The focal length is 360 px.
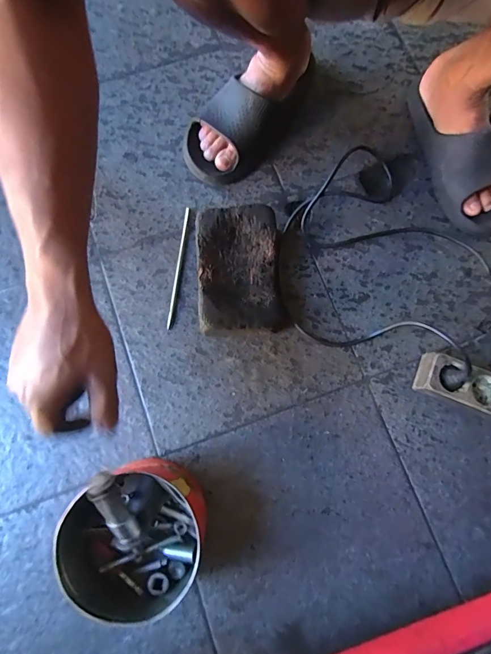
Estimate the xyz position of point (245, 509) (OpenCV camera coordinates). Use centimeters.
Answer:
(0.0, 23.5, 46.0)

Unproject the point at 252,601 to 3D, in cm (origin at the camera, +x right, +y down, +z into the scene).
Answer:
(0.9, 33.4, 43.6)

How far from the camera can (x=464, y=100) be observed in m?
0.487

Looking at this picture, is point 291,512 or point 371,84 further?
point 371,84

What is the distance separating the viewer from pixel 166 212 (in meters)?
0.543

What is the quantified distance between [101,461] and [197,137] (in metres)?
0.486

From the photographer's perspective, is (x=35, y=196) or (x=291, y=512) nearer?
(x=35, y=196)

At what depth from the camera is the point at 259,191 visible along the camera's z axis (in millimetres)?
553

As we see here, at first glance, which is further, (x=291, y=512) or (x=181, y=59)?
(x=181, y=59)

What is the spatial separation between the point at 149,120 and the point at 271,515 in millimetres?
615

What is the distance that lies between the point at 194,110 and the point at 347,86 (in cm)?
26.0

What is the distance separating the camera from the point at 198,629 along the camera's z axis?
0.427m

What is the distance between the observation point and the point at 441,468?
470 millimetres

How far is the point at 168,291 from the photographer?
51.6cm

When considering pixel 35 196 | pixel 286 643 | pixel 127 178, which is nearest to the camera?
pixel 35 196

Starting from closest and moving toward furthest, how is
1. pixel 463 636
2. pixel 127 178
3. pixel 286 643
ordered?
pixel 463 636 < pixel 286 643 < pixel 127 178

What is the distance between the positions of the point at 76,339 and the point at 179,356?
0.738 ft

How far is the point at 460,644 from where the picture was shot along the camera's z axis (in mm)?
335

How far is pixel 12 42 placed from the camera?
0.828 ft

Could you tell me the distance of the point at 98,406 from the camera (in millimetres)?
305

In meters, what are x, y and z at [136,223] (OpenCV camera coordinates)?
(-0.165, -0.156, 0.540)

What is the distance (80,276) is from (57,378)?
0.082 metres

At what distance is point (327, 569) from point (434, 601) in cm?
13.1
